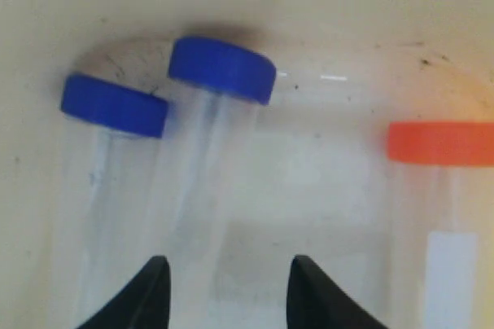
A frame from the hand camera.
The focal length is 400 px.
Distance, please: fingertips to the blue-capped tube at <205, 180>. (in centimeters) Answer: 4.5 cm
